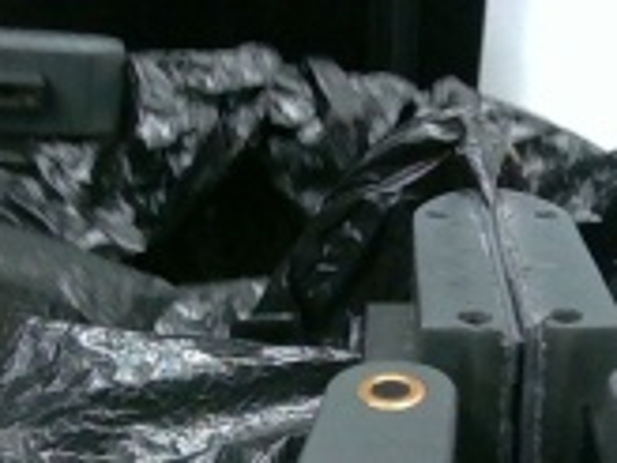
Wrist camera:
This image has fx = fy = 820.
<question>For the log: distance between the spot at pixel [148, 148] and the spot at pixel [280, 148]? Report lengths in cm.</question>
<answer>3.6 centimetres</answer>
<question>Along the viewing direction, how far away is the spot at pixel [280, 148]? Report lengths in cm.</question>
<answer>23.5 centimetres</answer>
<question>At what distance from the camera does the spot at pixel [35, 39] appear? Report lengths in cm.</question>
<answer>22.5 centimetres</answer>
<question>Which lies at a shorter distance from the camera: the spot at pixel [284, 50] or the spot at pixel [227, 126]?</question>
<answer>the spot at pixel [227, 126]</answer>
